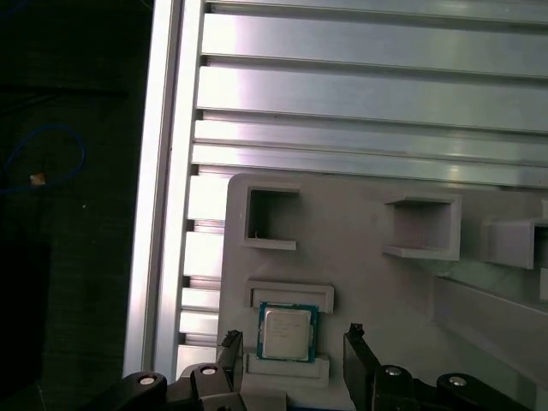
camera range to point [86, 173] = 1116 millimeters
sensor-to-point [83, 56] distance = 1135 millimeters
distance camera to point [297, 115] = 243 millimeters
